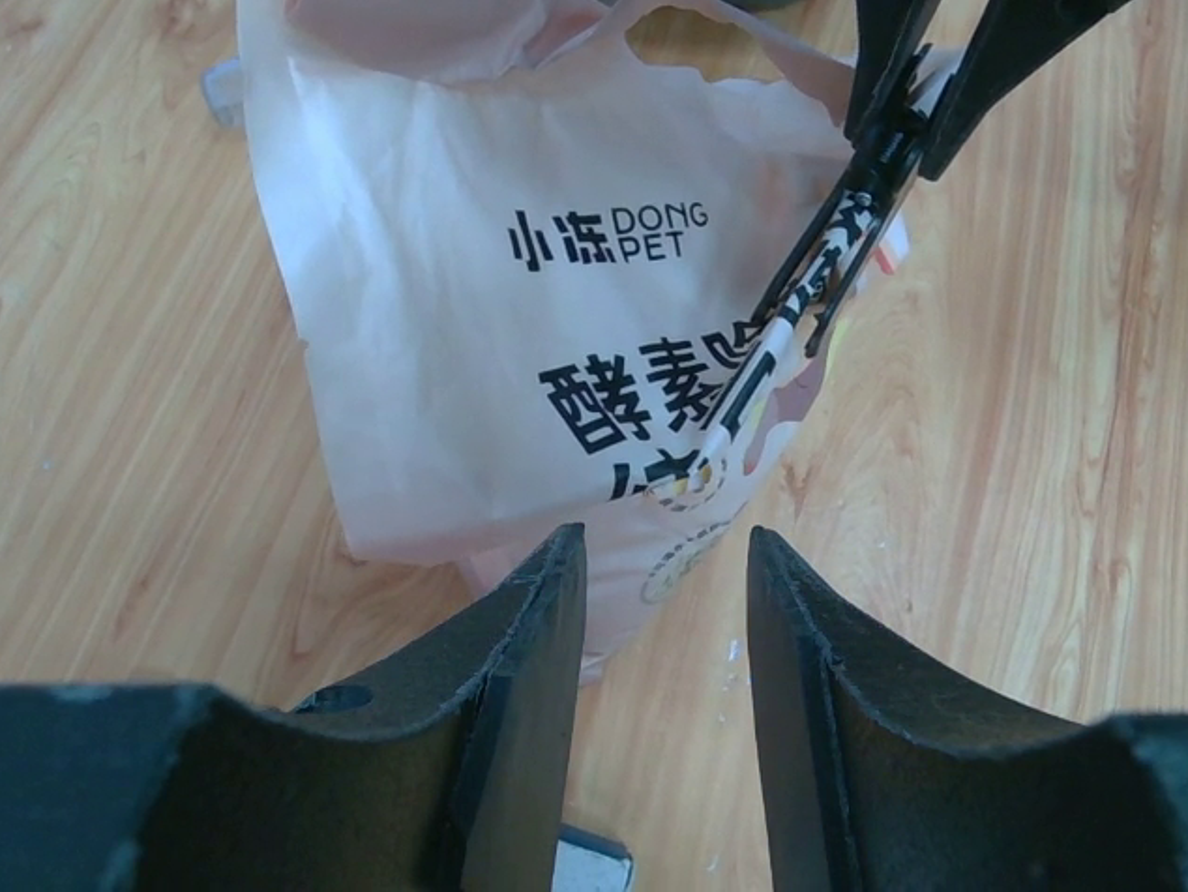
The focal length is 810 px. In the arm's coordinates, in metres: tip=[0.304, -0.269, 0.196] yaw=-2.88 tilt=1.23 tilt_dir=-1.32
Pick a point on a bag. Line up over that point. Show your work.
Bag: at (538, 199)
Spot straight below the gripper: (650, 647)
Gap right in the picture ≈ -0.029 m
Gap up in the picture ≈ 0.079 m
Picture right, in the arm's axes = (cos(yaw), sin(yaw)) = (cos(-2.88), sin(-2.88)) = (-0.966, -0.259)
Picture up, in the arm's axes = (-sin(yaw), cos(yaw)) = (0.259, -0.966)
Move = gap right · picture right + gap up · picture up = -0.029 · (-0.966, -0.259) + 0.079 · (0.259, -0.966) = (0.048, -0.069) m
Goal = tip + move = (0.304, -0.269) + (0.048, -0.069) = (0.352, -0.338) m
Distance to move = √(0.048² + (-0.069)²) = 0.084 m
Lined up before the move (within 0.02 m)? 0.084 ≥ 0.02, so no
